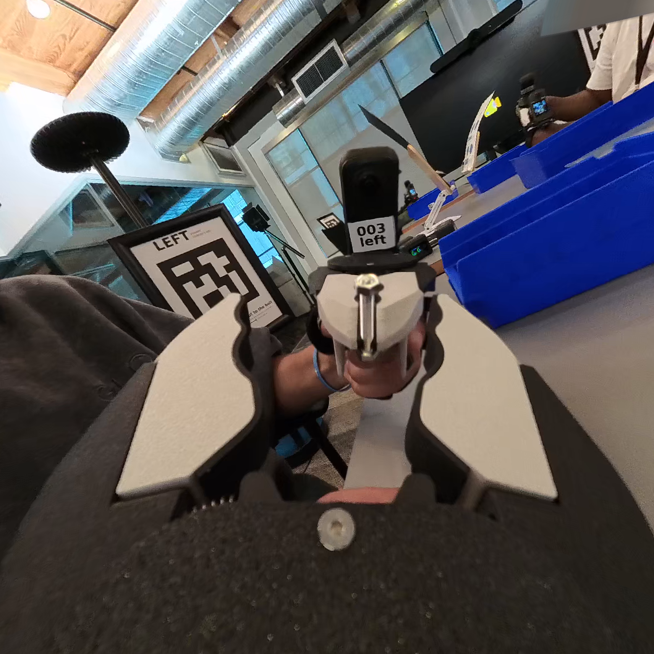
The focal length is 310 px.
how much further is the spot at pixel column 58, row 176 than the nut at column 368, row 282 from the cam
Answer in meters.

Estimated 2.50 m.

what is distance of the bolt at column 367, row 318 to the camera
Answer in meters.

Approximately 0.13 m.

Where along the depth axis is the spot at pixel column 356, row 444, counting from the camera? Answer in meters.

0.34 m from the camera.

